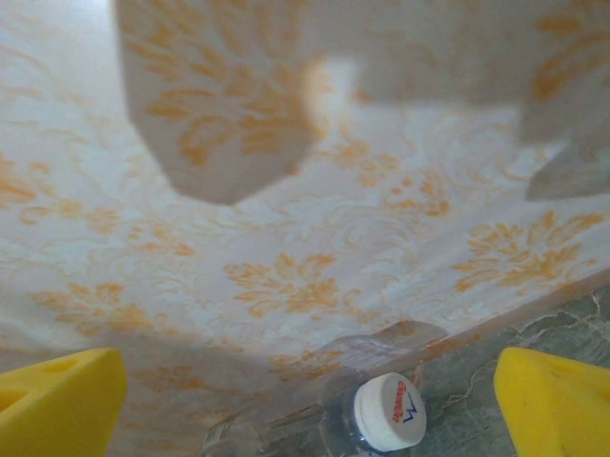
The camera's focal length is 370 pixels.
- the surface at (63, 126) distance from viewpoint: 3.9 inches.
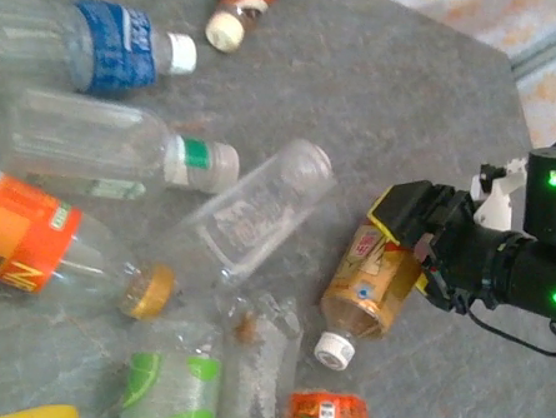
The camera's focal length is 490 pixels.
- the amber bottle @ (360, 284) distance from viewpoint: 16.1 inches.
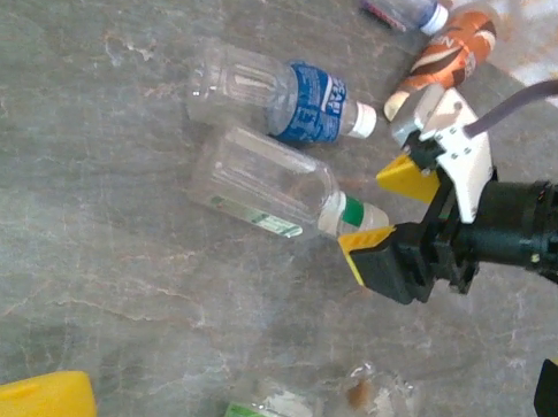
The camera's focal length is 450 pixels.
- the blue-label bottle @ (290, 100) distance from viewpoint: 13.8 inches.
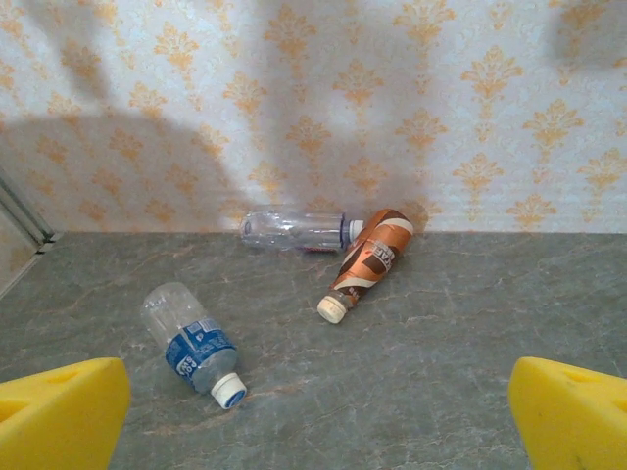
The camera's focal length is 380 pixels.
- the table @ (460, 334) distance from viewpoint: 16.8 inches.
